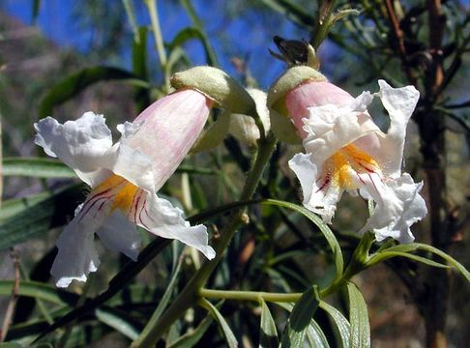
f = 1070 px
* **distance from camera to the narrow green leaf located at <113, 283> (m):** 0.18
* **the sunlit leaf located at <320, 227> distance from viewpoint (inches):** 7
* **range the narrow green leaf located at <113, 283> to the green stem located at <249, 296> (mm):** 24
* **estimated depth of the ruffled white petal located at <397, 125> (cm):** 17
